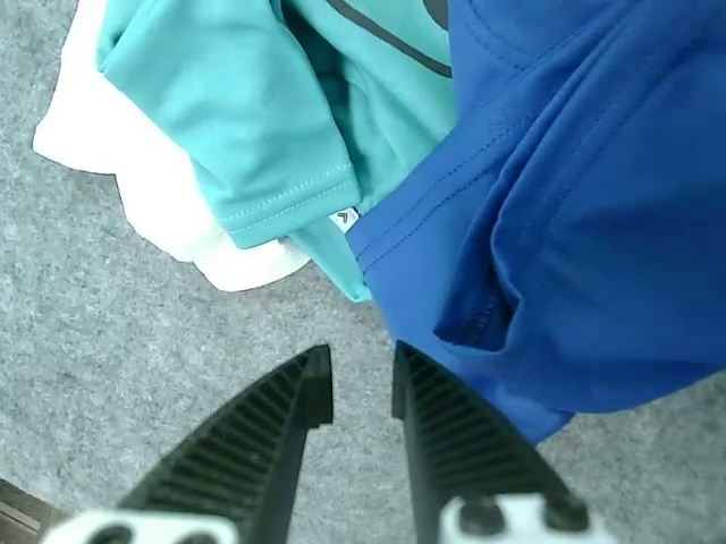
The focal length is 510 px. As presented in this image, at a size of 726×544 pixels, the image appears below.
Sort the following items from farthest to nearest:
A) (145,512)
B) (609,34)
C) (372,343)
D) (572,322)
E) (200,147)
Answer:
1. (372,343)
2. (200,147)
3. (572,322)
4. (609,34)
5. (145,512)

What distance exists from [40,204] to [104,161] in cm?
5.4

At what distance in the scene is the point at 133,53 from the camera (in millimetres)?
170

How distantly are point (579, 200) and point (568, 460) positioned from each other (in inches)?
5.02

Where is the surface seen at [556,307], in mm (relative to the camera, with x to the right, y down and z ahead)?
(63, 11, 165)

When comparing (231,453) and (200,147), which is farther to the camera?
(200,147)

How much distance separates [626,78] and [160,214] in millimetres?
171

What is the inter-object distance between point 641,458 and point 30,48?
340 millimetres

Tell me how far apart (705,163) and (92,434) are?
29.3 cm

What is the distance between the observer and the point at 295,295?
24.0 cm

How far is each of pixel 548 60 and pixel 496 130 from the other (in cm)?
2.5

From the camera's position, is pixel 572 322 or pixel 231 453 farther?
pixel 572 322

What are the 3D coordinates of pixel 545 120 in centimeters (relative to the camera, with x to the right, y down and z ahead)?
(5.4, -4.5, 15.2)

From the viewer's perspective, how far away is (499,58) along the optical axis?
0.523 ft

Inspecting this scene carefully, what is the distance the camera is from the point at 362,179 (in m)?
0.21

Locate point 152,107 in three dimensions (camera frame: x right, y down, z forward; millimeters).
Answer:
(-74, -59, 184)

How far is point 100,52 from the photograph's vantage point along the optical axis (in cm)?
17.4

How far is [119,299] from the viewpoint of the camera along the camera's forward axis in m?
0.26

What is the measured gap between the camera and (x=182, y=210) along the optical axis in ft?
0.68

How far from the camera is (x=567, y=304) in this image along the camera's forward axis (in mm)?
165

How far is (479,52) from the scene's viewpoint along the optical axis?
0.526 feet

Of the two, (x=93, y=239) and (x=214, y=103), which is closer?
(x=214, y=103)

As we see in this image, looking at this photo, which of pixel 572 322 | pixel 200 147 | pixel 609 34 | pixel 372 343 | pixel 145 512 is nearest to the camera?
pixel 145 512
